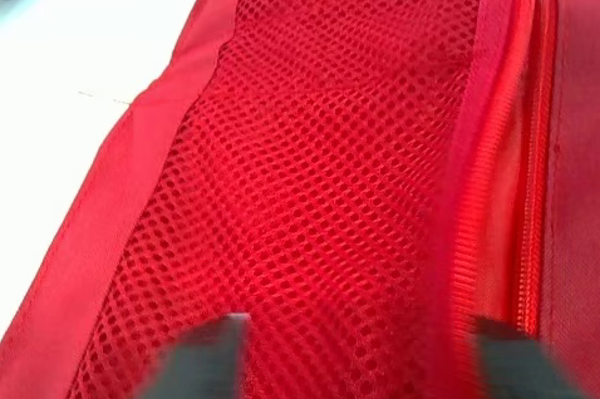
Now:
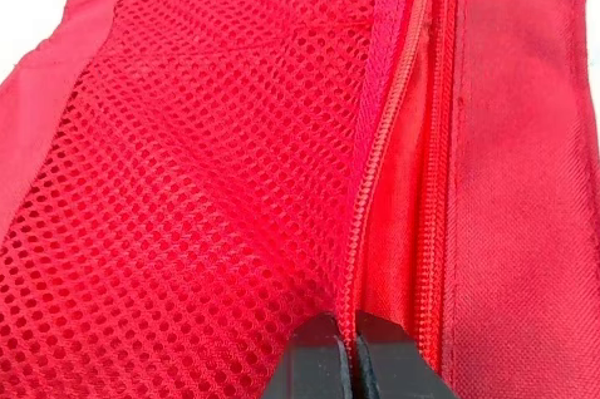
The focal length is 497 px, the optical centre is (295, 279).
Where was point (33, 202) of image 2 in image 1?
[145, 225]
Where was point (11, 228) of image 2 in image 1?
[126, 249]
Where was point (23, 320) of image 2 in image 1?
[136, 334]
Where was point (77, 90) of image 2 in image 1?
[184, 125]
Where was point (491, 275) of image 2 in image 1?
[595, 316]
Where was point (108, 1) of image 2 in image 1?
[214, 45]
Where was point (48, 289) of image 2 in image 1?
[164, 306]
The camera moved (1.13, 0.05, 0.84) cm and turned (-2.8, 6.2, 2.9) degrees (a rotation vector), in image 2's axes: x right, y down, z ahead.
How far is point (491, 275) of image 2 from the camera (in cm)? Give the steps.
Match in image 1: (595, 316)
Lens distortion: small
Corrected for the turn = (595, 316) rotated by (2.8, -6.2, -2.9) degrees = (526, 277)
Shift in x = 526 - 491 = 35 px
Pixels from centre = 526 - 295 = 231 px
Depth = (focal length * move right - pixels from centre * move ahead) / shift = (497 * 1.13 - 231 * 0.84) / 35 = (561.61 - 194.04) / 35 = 367.57 / 35 = 10.5 cm
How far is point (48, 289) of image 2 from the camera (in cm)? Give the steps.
Match in image 1: (164, 306)
Lens distortion: small
Corrected for the turn = (164, 306) rotated by (2.8, -6.2, -2.9) degrees = (106, 290)
Shift in x = 106 - 48 = 58 px
Pixels from centre = 106 - 295 = -189 px
Depth = (focal length * move right - pixels from centre * move ahead) / shift = (497 * 1.13 - (-189) * 0.84) / 58 = (561.61 - (-158.76)) / 58 = 720.37 / 58 = 12.4 cm
